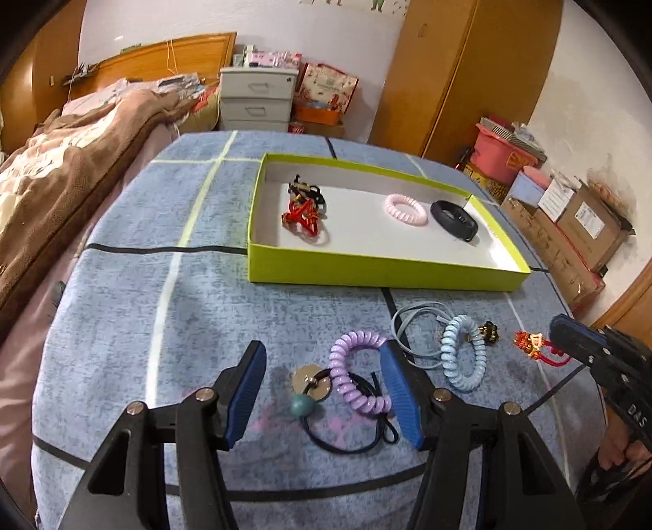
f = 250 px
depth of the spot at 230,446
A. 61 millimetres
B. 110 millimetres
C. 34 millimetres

A

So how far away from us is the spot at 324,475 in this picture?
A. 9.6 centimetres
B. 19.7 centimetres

A

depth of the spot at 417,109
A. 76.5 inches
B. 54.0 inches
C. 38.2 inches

C

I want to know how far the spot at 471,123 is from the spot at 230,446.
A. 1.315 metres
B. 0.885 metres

A

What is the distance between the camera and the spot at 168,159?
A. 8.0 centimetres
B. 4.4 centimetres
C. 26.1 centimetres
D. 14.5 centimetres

C

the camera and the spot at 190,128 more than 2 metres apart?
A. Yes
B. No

B

